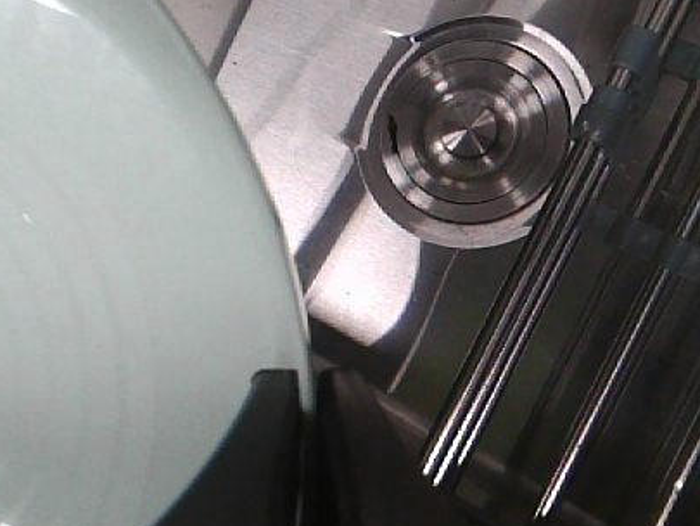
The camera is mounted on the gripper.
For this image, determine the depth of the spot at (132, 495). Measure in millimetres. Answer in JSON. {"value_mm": 141}
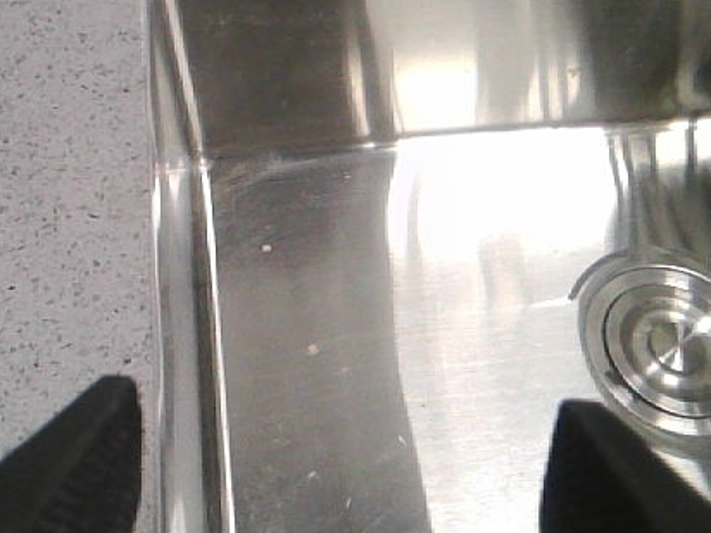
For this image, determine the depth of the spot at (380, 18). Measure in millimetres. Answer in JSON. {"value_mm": 479}
